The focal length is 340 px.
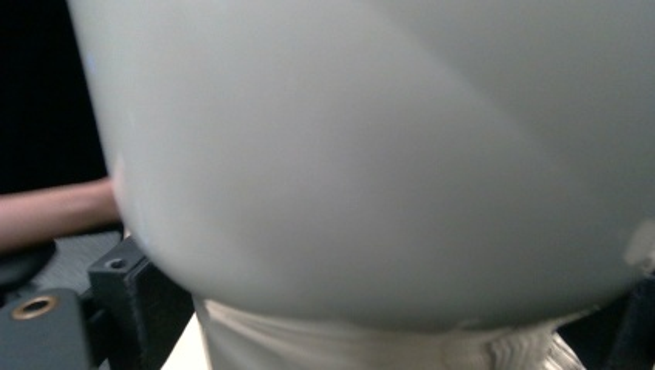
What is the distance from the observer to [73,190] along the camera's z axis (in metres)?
0.39

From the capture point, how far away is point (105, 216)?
1.290ft

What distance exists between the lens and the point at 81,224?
0.38m

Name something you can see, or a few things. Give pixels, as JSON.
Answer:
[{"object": "tumbler", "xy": [371, 154]}]

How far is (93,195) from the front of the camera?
0.39 metres
